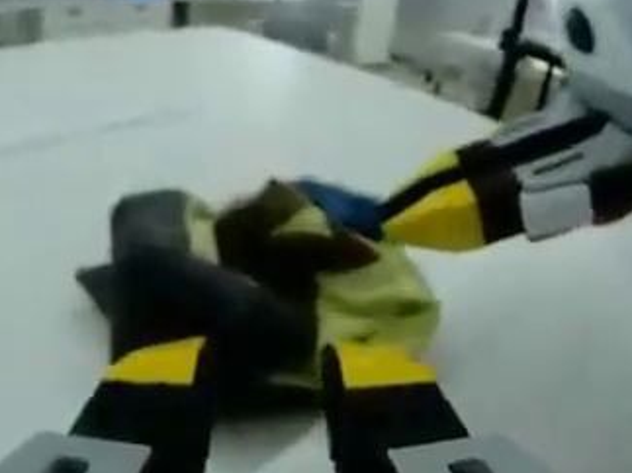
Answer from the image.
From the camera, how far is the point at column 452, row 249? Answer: 7.4 in
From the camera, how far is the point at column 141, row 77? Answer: 22.5 in
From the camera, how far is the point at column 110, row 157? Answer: 13.8 in
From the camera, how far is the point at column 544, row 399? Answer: 8.0 in
